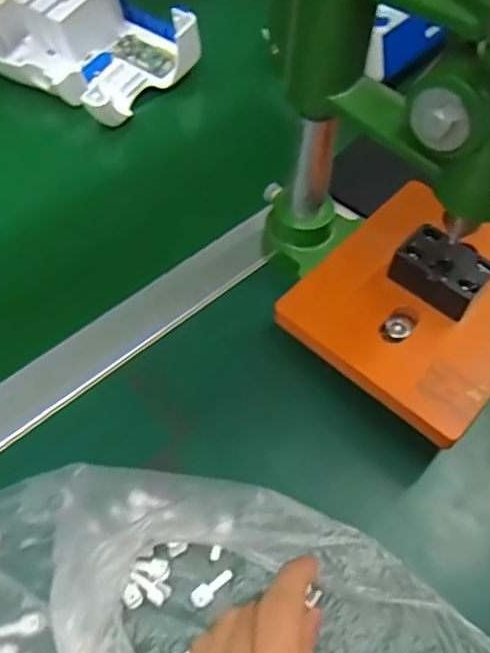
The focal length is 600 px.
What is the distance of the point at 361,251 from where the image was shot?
398mm

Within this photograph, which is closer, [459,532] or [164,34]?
[459,532]

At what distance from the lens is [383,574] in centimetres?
32.7

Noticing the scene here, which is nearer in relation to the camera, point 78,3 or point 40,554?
point 40,554

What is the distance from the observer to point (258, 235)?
0.456 meters

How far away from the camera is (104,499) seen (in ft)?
1.109

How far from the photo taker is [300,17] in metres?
0.296

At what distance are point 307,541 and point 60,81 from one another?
42.8 cm

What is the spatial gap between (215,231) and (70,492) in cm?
51.0

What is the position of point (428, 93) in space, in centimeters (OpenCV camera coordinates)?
(8.2, -10.5, 26.3)

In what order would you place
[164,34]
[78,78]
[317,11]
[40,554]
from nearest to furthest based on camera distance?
1. [317,11]
2. [40,554]
3. [78,78]
4. [164,34]

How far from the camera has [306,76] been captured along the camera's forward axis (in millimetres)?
319

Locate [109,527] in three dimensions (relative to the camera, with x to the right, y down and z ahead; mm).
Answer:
(-73, 108, 330)

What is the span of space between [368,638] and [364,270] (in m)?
0.212

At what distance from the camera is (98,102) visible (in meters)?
0.500

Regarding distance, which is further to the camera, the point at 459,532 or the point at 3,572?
the point at 459,532

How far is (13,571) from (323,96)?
29.9 cm

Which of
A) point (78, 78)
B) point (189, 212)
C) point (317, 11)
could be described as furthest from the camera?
point (189, 212)

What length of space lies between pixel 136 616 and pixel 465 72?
1.007 ft

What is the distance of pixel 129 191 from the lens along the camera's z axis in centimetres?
77.2

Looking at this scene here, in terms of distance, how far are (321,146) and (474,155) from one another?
4.53 inches

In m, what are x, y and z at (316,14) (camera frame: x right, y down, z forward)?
(0.036, -0.155, 0.289)

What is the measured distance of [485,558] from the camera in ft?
1.121
